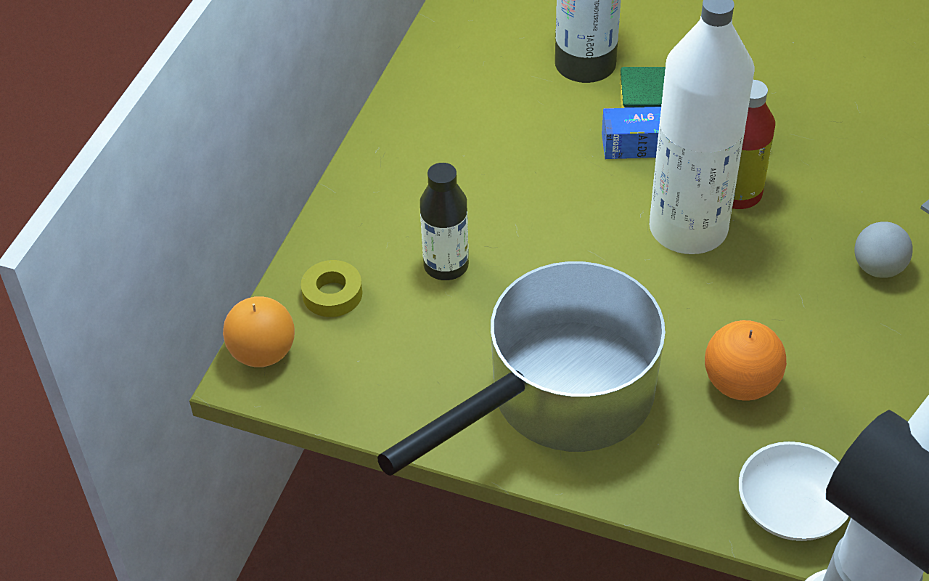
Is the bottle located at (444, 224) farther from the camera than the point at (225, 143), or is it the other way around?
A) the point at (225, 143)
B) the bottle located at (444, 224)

A) the point at (225, 143)

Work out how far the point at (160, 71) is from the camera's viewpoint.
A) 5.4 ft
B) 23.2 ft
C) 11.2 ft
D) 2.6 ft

A) 5.4 ft

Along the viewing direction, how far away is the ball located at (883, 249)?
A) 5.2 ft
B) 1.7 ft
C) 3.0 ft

A) 5.2 ft

